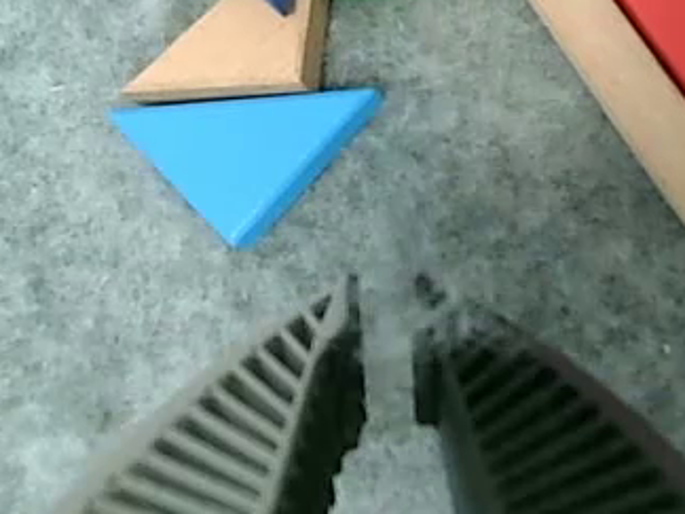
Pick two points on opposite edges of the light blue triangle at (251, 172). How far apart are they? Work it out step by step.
Physical size ≈ 2.3 cm
Endpoints: (245, 98), (258, 238)
Apparent size = √((258 - 245)² + (238 - 98)²) = 141 px
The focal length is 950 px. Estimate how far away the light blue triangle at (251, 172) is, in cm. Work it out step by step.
Depth = focal length · physical size / apparent size = 950 · 2.3 / 141 = 15.5 cm
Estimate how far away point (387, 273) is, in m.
0.158
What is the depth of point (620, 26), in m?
0.150
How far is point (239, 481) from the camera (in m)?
0.093
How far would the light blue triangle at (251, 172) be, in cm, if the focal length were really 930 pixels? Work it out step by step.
Depth = focal length · physical size / apparent size = 930 · 2.3 / 141 = 15.2 cm
